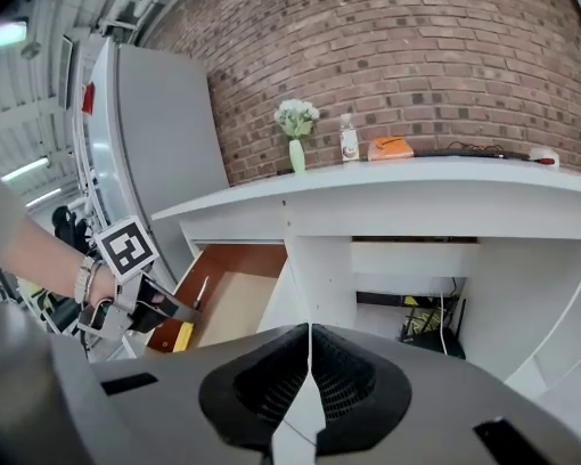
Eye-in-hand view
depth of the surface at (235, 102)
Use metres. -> about 0.805 metres
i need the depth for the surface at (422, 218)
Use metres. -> about 0.167 metres
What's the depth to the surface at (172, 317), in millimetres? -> about 214 millimetres
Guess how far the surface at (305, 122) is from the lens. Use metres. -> about 0.618 metres
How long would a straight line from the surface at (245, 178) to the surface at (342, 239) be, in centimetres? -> about 69.0 centimetres
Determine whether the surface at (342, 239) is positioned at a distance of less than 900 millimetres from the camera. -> yes
